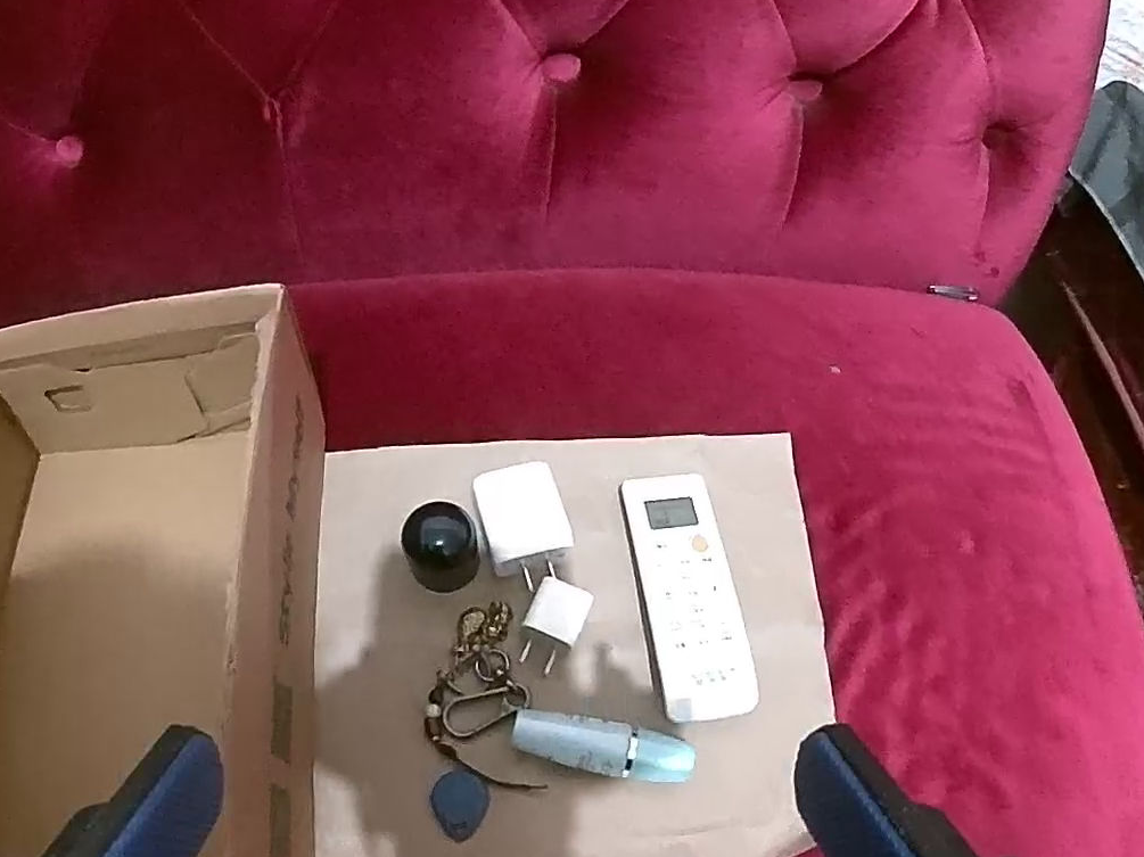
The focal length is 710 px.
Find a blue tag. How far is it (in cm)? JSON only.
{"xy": [460, 806], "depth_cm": 30.9}
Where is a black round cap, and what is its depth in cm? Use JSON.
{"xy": [438, 543], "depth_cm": 33.8}
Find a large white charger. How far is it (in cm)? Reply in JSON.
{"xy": [521, 517], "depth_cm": 35.6}
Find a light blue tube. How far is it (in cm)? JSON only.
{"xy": [601, 748], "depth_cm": 30.9}
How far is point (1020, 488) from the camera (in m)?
0.403
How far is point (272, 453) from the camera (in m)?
0.291
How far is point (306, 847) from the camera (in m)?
0.288
